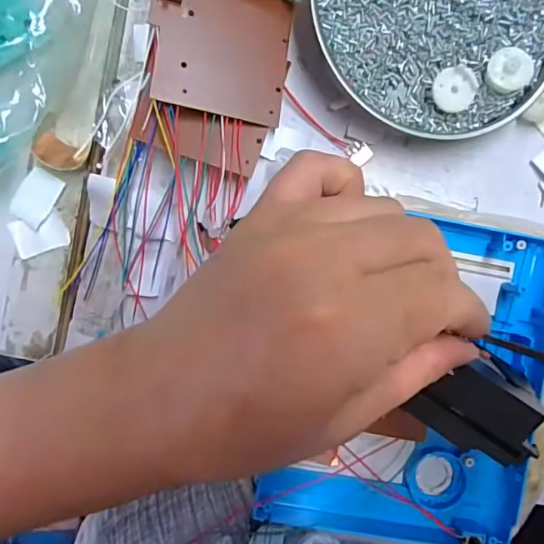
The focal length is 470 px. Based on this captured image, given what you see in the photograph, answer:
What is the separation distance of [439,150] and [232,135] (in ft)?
0.388

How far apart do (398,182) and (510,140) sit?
7.0cm

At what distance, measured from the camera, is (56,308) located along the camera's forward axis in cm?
26.1

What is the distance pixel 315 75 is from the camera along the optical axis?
264 millimetres

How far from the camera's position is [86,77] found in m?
0.252

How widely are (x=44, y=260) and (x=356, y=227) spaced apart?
18.9 cm

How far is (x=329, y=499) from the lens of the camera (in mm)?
241

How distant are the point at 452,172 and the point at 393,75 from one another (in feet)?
0.209

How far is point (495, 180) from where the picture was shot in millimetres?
267

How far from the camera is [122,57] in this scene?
0.265 m

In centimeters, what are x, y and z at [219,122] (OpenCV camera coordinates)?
(-2.7, -7.9, 24.8)

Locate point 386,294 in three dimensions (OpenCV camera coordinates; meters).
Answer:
(0.032, 0.006, 0.129)

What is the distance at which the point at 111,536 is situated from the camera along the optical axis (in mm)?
330

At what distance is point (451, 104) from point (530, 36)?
0.183 feet

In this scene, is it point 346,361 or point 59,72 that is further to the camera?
point 59,72

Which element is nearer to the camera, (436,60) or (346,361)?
(346,361)

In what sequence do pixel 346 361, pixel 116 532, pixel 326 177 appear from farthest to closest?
pixel 116 532
pixel 326 177
pixel 346 361

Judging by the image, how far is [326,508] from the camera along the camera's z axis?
24.1cm

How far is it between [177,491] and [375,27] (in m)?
0.331

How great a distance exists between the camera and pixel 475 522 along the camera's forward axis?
24.4 centimetres

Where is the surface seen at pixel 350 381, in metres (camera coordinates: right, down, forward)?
(0.020, 0.028, 0.121)

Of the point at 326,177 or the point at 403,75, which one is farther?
the point at 403,75

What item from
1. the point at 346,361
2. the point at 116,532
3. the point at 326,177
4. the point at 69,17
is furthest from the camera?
the point at 116,532
